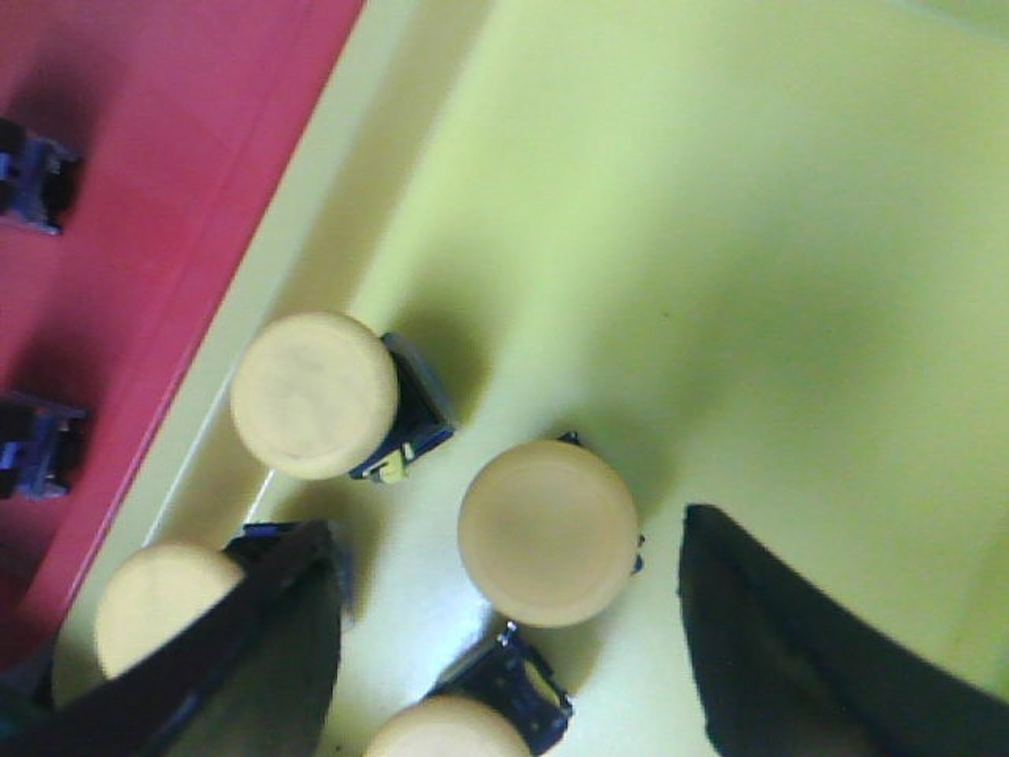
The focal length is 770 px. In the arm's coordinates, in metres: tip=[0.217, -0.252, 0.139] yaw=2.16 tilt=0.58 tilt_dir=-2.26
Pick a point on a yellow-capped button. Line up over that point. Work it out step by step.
Yellow-capped button: pixel (547, 519)
Spot straight below the gripper: (561, 554)
Offset right in the image ≈ -0.002 m
Offset up in the image ≈ 0.007 m
Image right, in the arm's axes = (cos(yaw), sin(yaw)) = (cos(2.16), sin(2.16)) = (-0.556, 0.831)
Image up, in the arm's axes = (-sin(yaw), cos(yaw)) = (-0.831, -0.556)
Move = offset right · image right + offset up · image up = -0.002 · (-0.556, 0.831) + 0.007 · (-0.831, -0.556) = (-0.005, -0.006) m
New position = tip + move = (0.217, -0.252) + (-0.005, -0.006) = (0.212, -0.258) m
Distance to move = √((-0.005)² + (-0.006)²) = 0.008 m
Lined up before the move (within 0.02 m)? 0.008 < 0.02, so yes
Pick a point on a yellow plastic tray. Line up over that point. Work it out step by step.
Yellow plastic tray: pixel (699, 235)
Spot straight below the gripper: (561, 554)
Offset right in the image ≈ 0.037 m
Offset up in the image ≈ 0.091 m
Image right, in the arm's axes = (cos(yaw), sin(yaw)) = (cos(2.16), sin(2.16)) = (-0.556, 0.831)
Image up, in the arm's axes = (-sin(yaw), cos(yaw)) = (-0.831, -0.556)
Move = offset right · image right + offset up · image up = 0.037 · (-0.556, 0.831) + 0.091 · (-0.831, -0.556) = (-0.096, -0.020) m
New position = tip + move = (0.217, -0.252) + (-0.096, -0.020) = (0.121, -0.272) m
Distance to move = √((-0.096)² + (-0.020)²) = 0.098 m
Lined up before the move (within 0.02 m)? 0.098 ≥ 0.02, so no
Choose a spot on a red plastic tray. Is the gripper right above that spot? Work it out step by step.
Red plastic tray: pixel (183, 98)
Spot straight below the gripper: (561, 554)
Offset right in the image ≈ -0.132 m
Offset up in the image ≈ 0.151 m
Image right, in the arm's axes = (cos(yaw), sin(yaw)) = (cos(2.16), sin(2.16)) = (-0.556, 0.831)
Image up, in the arm's axes = (-sin(yaw), cos(yaw)) = (-0.831, -0.556)
Move = offset right · image right + offset up · image up = -0.132 · (-0.556, 0.831) + 0.151 · (-0.831, -0.556) = (-0.052, -0.194) m
New position = tip + move = (0.217, -0.252) + (-0.052, -0.194) = (0.165, -0.446) m
Distance to move = √((-0.052)² + (-0.194)²) = 0.201 m
Lined up (within 0.02 m)? 0.201 ≥ 0.02, so no
